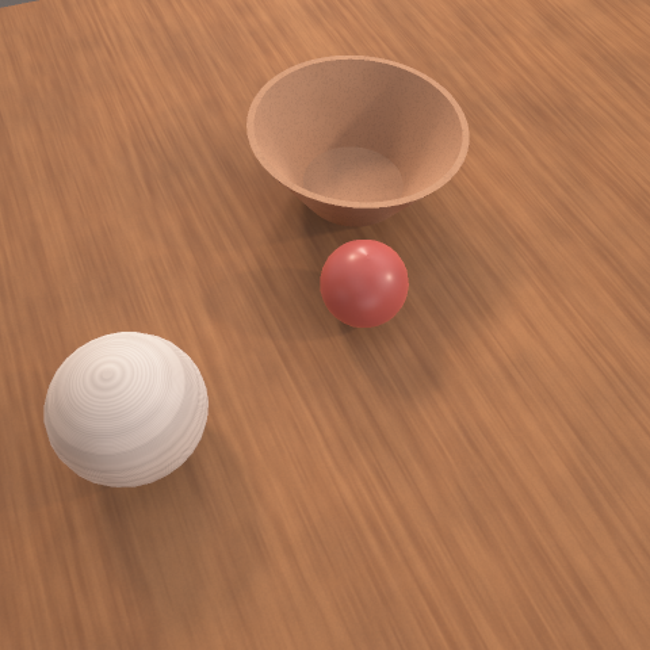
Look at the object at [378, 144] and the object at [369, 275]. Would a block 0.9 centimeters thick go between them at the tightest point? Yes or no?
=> yes
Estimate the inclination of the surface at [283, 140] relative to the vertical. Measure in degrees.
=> 31 deg
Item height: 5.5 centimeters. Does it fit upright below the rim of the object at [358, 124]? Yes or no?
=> no
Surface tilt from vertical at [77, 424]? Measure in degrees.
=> 53 deg
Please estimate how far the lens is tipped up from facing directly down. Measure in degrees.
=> 31 deg
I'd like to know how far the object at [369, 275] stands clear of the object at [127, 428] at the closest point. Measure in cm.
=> 6.3 centimeters
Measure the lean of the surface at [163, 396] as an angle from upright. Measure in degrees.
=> 52 deg
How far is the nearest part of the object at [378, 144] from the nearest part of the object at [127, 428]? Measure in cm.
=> 8.6 centimeters
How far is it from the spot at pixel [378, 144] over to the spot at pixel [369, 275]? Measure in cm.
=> 11.7 centimeters
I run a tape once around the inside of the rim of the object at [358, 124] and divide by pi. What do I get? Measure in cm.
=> 10.1 centimeters
